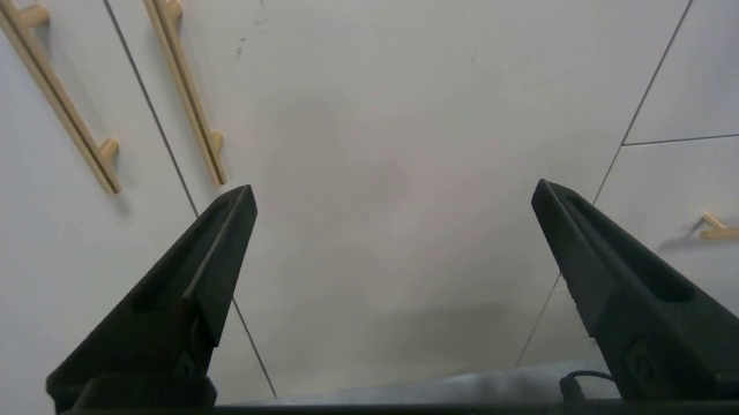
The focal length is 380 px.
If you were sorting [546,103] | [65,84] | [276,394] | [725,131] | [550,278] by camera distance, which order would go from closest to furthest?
[65,84] → [546,103] → [725,131] → [550,278] → [276,394]

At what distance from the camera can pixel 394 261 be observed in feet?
1.321

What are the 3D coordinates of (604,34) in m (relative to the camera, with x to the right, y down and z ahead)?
(0.170, -0.129, 0.261)

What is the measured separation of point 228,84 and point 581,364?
81.4 cm

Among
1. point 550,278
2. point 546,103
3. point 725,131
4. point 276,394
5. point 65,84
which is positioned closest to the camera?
point 65,84

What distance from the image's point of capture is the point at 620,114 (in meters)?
0.311

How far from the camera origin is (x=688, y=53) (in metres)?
0.283

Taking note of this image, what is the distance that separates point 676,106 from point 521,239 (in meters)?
0.180

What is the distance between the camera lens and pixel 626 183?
1.221ft

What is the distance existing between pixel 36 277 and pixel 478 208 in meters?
0.425

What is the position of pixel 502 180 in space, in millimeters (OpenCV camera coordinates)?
(125, -31, 343)

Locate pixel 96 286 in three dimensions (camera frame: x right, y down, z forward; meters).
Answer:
(-0.268, 0.072, 0.366)

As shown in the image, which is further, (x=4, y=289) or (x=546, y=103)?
(x=4, y=289)

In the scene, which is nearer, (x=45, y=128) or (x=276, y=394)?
(x=45, y=128)

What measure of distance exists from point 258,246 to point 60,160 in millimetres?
165

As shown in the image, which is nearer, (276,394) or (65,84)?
(65,84)

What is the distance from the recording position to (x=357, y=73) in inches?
10.13

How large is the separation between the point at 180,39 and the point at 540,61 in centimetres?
24.6

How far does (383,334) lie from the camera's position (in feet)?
1.666

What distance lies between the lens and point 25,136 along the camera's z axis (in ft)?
0.834

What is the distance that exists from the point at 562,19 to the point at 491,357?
513 millimetres

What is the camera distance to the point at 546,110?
0.979ft

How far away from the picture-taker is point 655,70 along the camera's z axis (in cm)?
28.9
